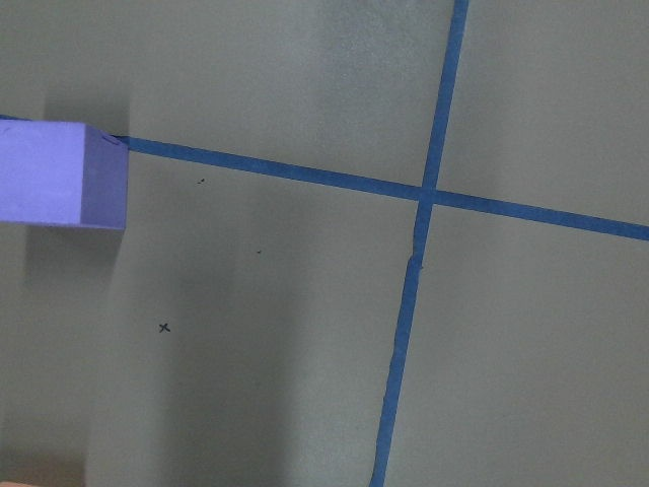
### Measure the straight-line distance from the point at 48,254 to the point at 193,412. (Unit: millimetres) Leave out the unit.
151

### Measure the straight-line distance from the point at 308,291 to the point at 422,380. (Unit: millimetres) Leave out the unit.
101

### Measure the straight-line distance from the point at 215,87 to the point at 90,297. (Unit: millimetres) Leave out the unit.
172

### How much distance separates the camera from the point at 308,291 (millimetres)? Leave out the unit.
328

